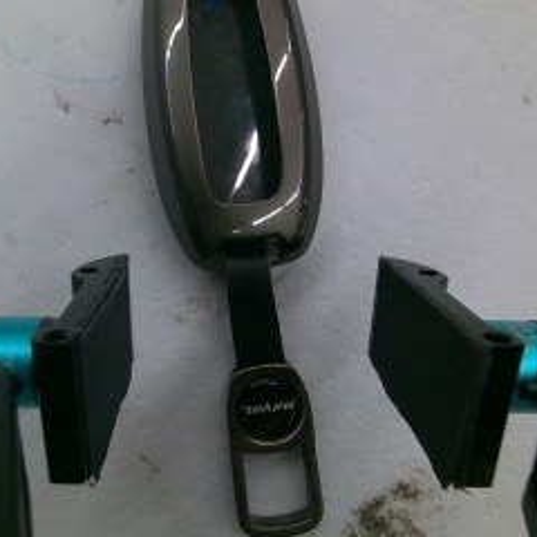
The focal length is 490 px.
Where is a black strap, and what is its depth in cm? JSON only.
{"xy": [253, 314], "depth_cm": 11.7}
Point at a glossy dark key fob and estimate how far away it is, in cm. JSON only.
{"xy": [233, 124], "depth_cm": 11.5}
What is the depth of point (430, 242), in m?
0.129
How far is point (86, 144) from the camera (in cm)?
13.0
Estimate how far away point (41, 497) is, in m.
0.120
